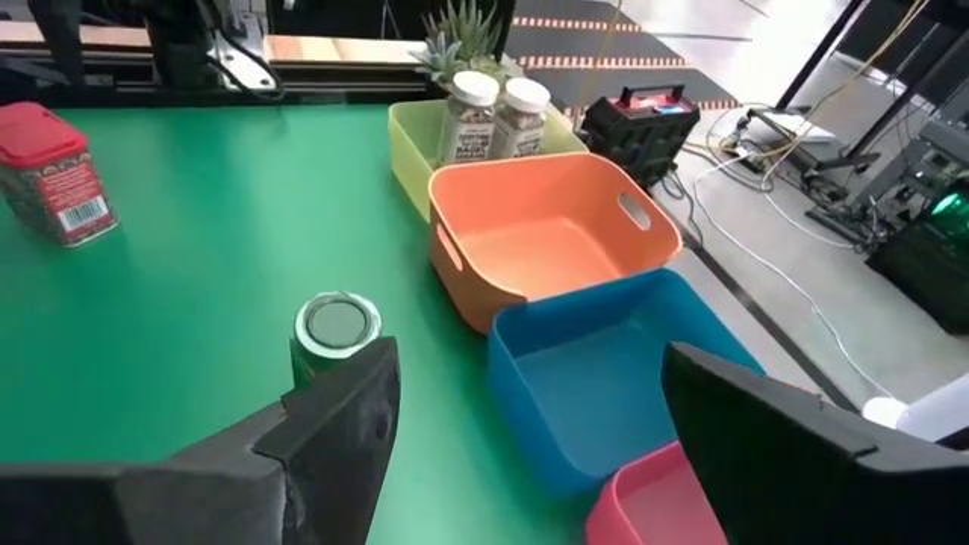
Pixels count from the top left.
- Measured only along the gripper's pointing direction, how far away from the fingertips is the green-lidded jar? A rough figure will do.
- 14 centimetres
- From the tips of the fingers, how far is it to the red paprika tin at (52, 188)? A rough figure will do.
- 40 centimetres
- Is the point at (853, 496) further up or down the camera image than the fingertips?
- down
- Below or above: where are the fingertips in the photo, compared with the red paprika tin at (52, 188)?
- below
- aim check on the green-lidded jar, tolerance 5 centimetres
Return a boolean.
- false
